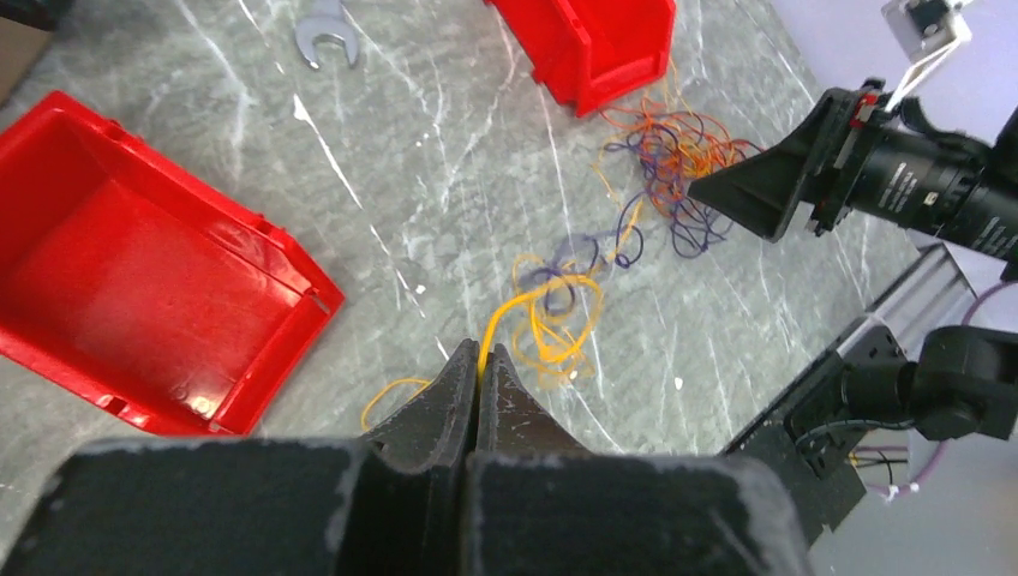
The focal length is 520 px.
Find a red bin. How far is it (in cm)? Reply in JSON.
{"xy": [171, 303], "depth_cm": 33.0}
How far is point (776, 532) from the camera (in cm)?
3.1
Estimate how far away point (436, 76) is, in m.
0.444
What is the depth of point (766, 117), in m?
0.597
